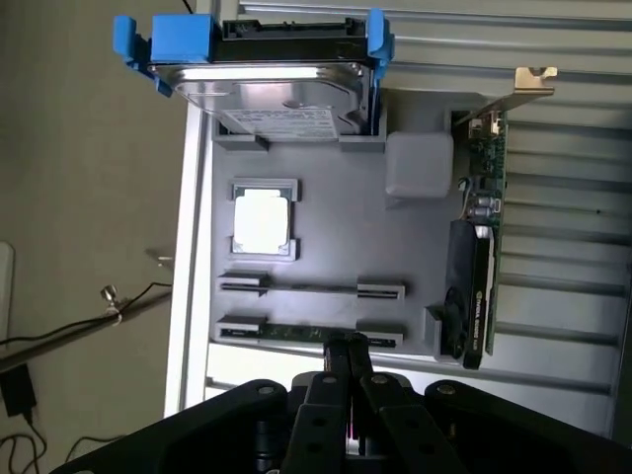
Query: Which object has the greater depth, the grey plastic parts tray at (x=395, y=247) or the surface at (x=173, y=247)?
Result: surface at (x=173, y=247)
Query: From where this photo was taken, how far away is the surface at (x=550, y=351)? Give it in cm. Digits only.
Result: 30.6
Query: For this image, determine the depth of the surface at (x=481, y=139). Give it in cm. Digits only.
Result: 23.9
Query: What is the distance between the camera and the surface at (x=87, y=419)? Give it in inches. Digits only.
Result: 51.8
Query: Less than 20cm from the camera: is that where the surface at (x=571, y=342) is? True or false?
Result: false
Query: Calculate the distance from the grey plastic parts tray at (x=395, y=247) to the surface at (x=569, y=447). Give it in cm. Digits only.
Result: 23.0
